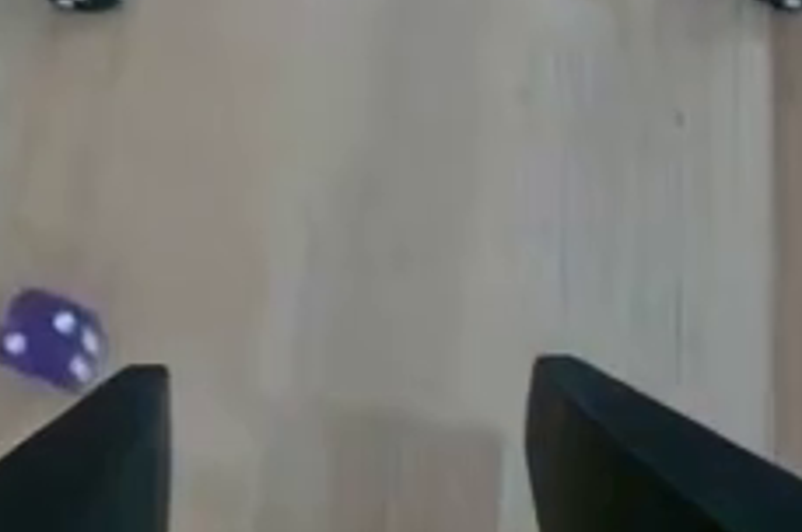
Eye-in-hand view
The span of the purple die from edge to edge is 1.8 cm.
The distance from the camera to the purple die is 18.5 cm.
